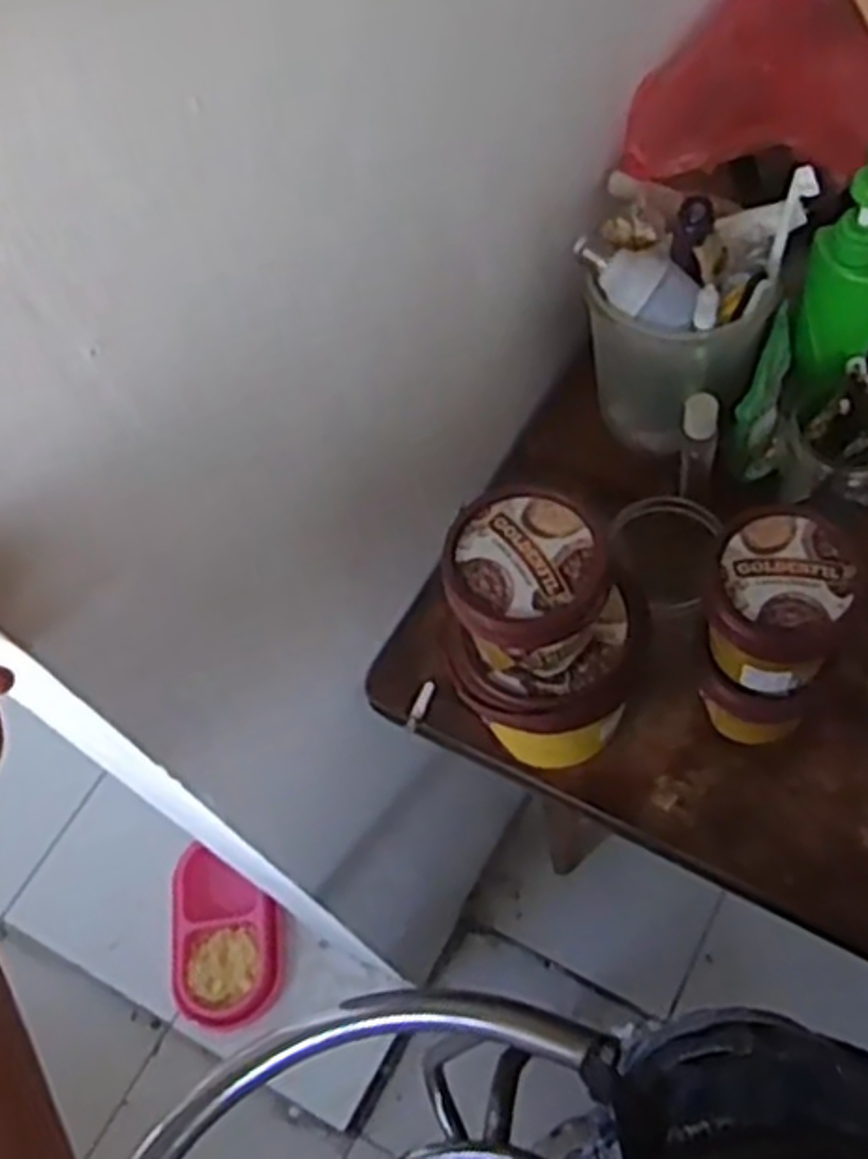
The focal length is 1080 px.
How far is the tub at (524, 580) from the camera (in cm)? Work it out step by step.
Edges: (527, 485), (527, 670)
Physical span ≈ 11.0 cm
Span in the image = 670 − 485 = 185 px
Depth = focal length × physical span ÷ span in the image = 1080 × 11.0 ÷ 185 = 64.2 cm
